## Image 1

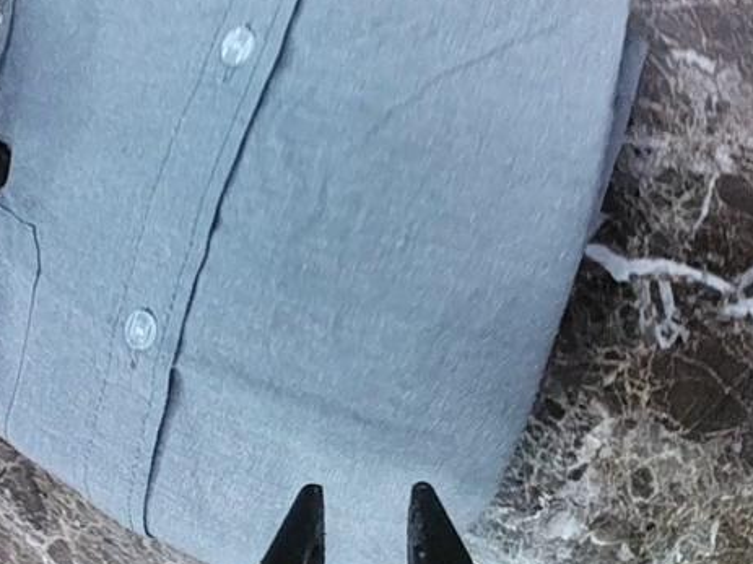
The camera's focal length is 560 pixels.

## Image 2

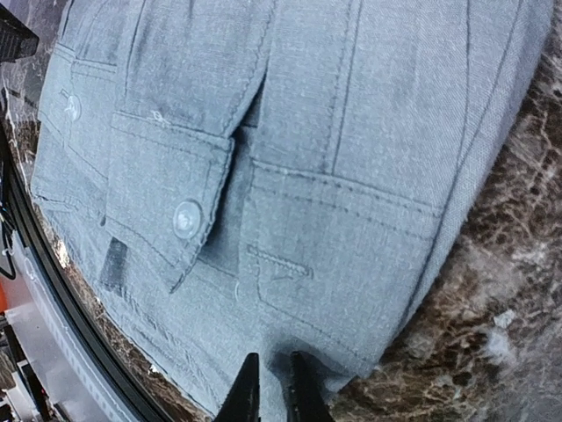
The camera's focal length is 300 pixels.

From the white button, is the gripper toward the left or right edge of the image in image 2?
right
